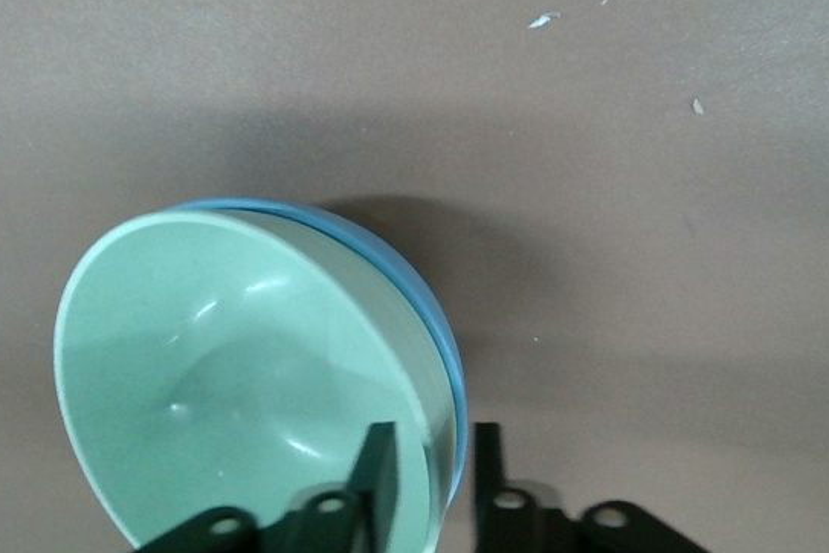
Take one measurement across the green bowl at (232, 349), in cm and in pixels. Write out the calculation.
Actual size: about 12.0 cm
Edge pixels: (55, 343), (455, 442)
Apparent size = sqrt((455 - 55)^2 + (442 - 343)^2) = 412 px
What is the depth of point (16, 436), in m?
0.26
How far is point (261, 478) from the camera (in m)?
0.21
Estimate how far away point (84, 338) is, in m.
0.18
